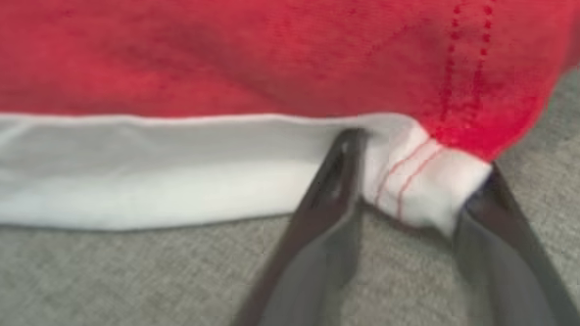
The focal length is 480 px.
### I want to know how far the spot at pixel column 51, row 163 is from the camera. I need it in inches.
The camera is 4.1 in from the spot at pixel column 51, row 163.

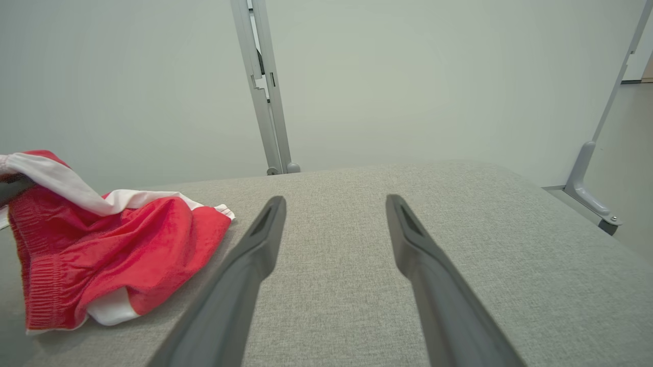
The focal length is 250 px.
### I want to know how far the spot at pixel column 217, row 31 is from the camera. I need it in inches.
The camera is 23.5 in from the spot at pixel column 217, row 31.

